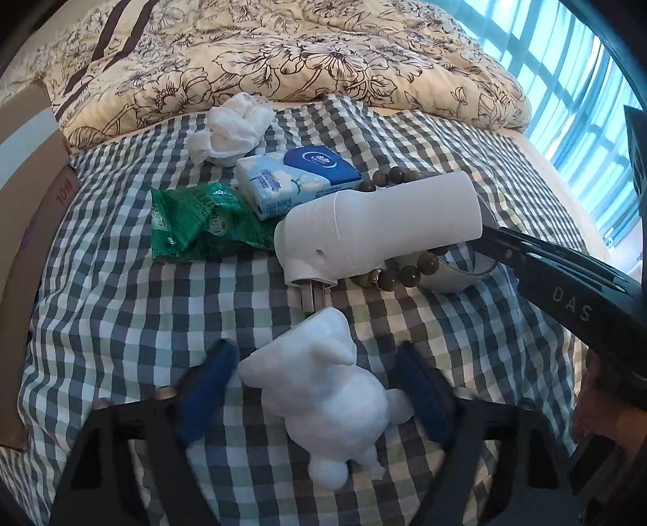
How far into the scene is the fluffy white plush toy at pixel (326, 404), counting from the camera? Answer: 7.7 centimetres.
Pick the farther one: the crinkled green foil packet at pixel (201, 222) or the crumpled white tissue at pixel (229, 130). Answer: The crumpled white tissue.
Using depth, how far is point (137, 106) from the crumpled white tissue at pixel (229, 130)? Answer: 19.9 centimetres.
Point (137, 106) and point (264, 375): which is further from the camera? Answer: Point (137, 106).
Estimate how far the crinkled green foil packet at pixel (201, 222) lies from the fluffy white plush toy at pixel (326, 404) in the physical scene. Answer: 9.8 centimetres.
